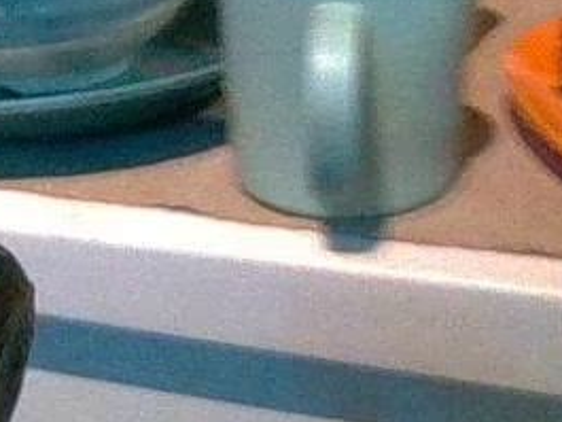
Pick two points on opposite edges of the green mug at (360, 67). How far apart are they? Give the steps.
Physical size ≈ 7.1 cm
Edge pixels: (223, 67), (463, 67)
Size in pixels = 463 - 223 = 240 px
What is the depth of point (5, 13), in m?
0.307
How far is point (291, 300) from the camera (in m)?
0.246
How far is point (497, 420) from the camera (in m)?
0.257
